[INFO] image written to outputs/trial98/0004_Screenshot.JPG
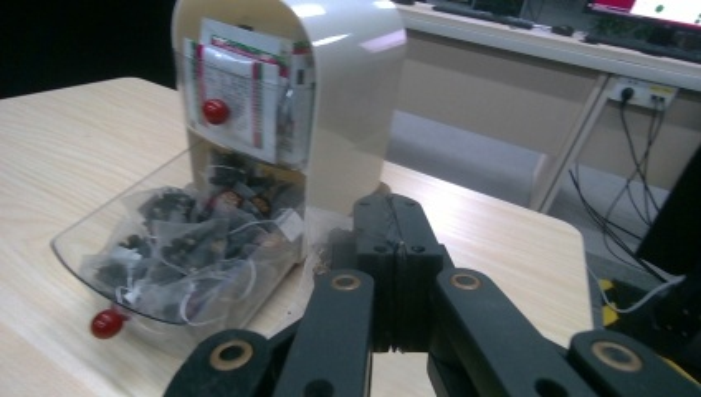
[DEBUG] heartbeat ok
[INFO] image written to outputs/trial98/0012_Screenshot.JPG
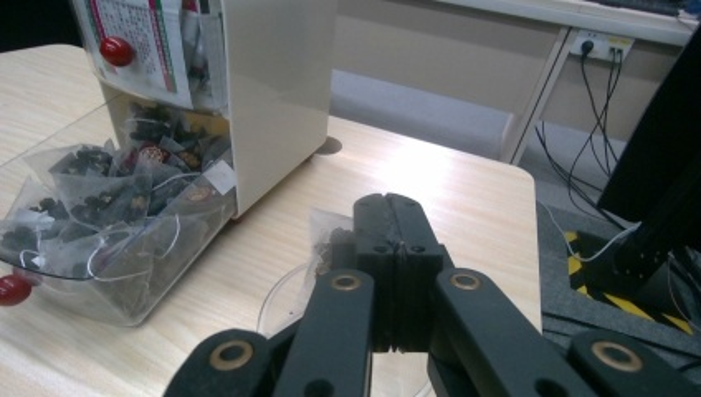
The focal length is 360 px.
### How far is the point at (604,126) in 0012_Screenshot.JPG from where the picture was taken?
About 1378 mm.

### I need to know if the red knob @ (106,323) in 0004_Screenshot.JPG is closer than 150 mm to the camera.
No.

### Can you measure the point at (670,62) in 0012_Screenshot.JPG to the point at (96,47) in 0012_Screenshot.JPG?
About 1612 mm.

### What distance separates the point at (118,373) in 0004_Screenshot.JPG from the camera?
About 225 mm.

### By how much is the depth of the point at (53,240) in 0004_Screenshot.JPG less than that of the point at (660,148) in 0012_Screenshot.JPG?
874 mm.

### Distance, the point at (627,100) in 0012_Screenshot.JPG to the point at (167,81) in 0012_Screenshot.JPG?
About 1587 mm.

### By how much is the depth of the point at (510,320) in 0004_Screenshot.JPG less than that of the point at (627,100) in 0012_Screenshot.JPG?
1243 mm.

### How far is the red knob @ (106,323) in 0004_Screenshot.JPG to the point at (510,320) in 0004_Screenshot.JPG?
About 238 mm.

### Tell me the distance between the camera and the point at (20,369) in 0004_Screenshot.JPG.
About 221 mm.

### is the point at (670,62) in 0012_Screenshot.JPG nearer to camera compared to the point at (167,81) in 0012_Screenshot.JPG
No.

